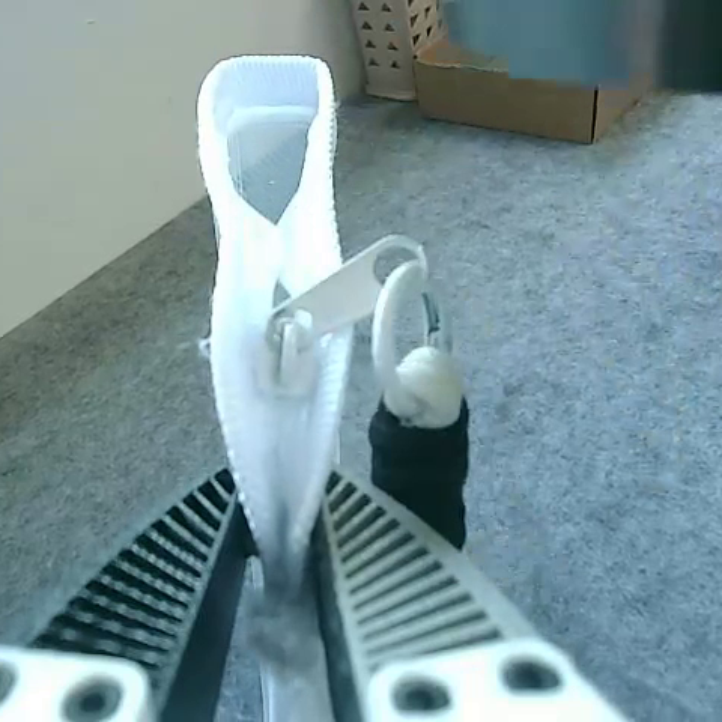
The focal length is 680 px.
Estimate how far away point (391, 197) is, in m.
0.64
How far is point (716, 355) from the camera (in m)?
0.42
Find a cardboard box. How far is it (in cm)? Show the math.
Pixel: (464, 86)
Edges: (415, 74), (620, 115)
Size in the image = sqrt((620 - 415)**2 + (115 - 74)**2) = 209 px
Real size ~ 21.6 cm
Depth = focal length * real size / size in the image = 680 * 21.6 / 209 = 70.3 cm
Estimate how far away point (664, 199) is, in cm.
55.3
